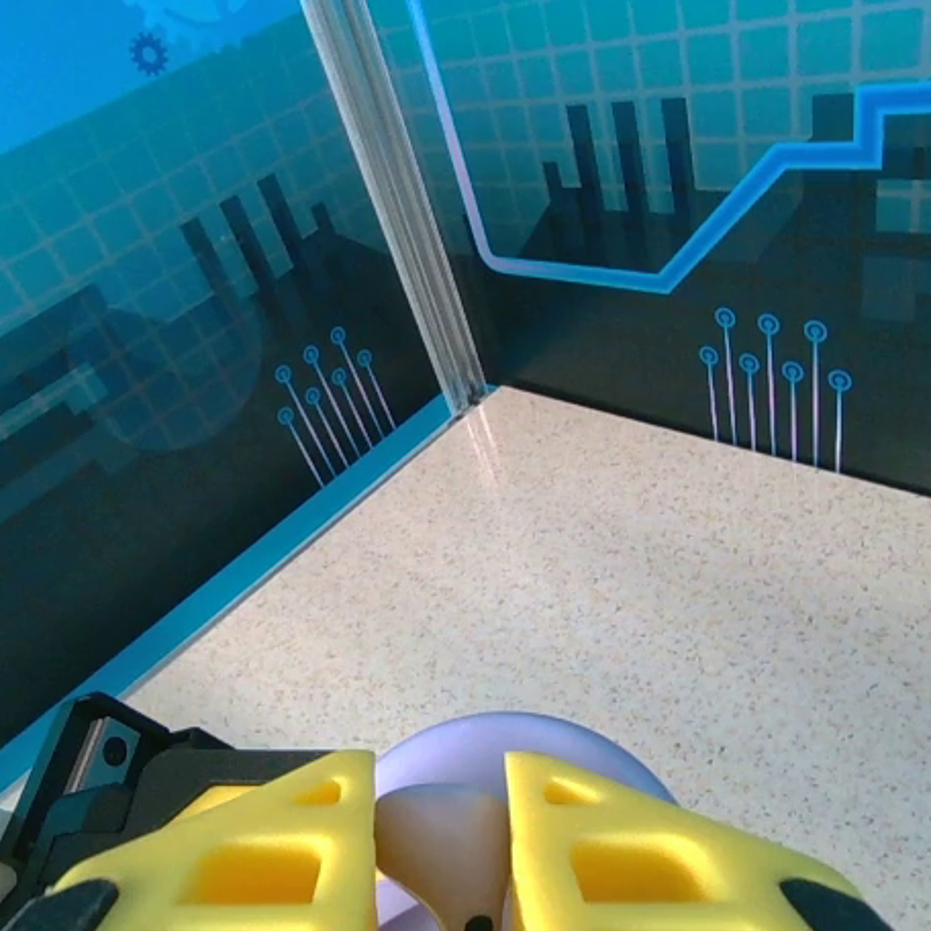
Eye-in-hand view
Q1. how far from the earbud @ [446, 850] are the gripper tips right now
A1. Looks like 1.2 centimetres.

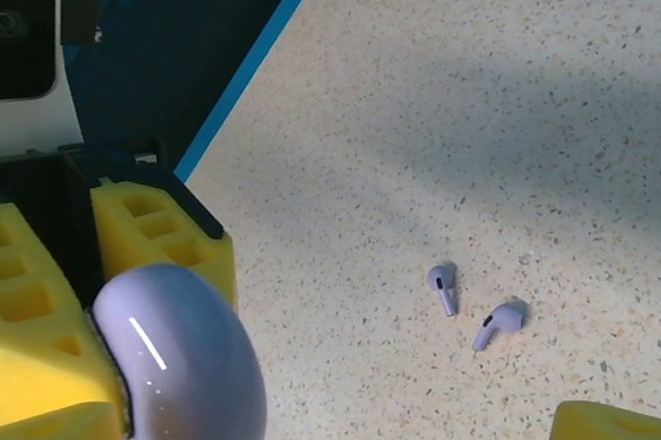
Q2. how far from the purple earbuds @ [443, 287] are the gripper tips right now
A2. Looks like 22.9 centimetres.

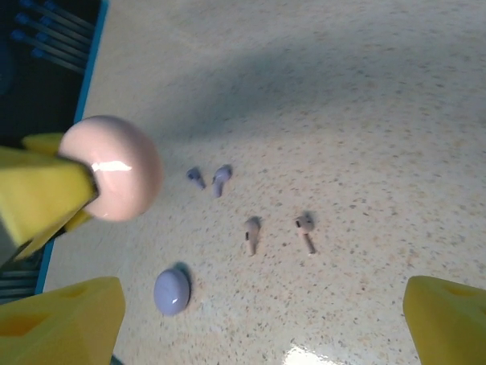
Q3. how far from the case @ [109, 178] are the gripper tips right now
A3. Looks like 8.1 centimetres.

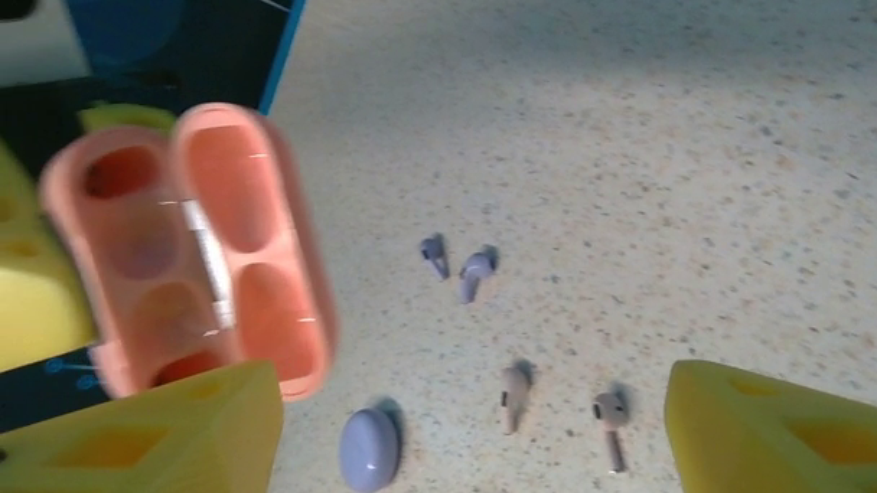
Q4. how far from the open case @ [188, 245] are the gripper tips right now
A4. Looks like 6.4 centimetres.

